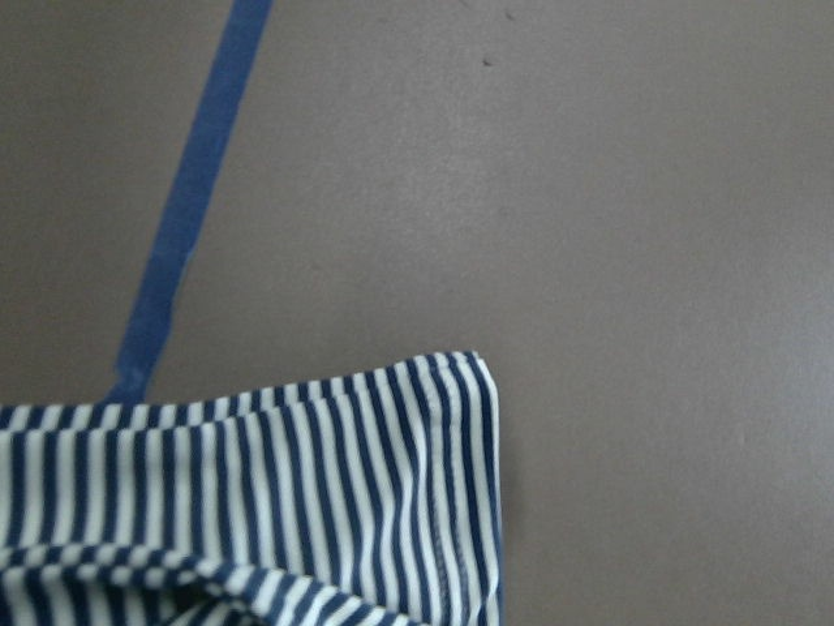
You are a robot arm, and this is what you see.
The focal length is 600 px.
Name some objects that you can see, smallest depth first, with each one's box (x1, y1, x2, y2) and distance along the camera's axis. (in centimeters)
blue tape strip: [104, 0, 272, 403]; 15.0 cm
striped cloth: [0, 352, 502, 626]; 15.7 cm

